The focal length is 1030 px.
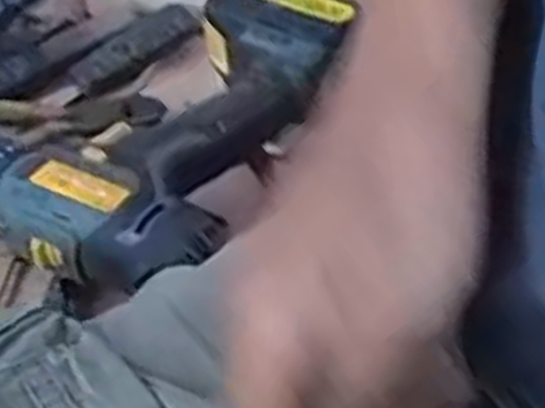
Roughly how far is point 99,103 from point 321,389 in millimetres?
380

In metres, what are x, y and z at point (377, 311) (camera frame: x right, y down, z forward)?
(0.028, 0.029, 0.273)

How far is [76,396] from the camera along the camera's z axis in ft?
1.152

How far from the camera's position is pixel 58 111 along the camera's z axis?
614mm

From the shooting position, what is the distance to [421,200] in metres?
0.267

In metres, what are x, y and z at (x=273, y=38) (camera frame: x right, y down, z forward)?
(0.000, -0.089, 0.555)

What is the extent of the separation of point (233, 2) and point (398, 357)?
34.1 cm

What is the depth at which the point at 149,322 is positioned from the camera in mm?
387

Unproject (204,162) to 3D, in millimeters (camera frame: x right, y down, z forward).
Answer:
(-35, -21, 524)

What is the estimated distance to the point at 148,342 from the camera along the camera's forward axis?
37.5 centimetres

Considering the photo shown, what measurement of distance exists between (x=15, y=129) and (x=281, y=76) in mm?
165

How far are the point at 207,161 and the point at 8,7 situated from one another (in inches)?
7.86

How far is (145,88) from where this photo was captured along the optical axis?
645 millimetres

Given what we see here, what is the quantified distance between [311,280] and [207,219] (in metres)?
0.202

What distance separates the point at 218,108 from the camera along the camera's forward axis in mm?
536

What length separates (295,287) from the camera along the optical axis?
26.7 cm

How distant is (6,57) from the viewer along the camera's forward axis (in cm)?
63.4
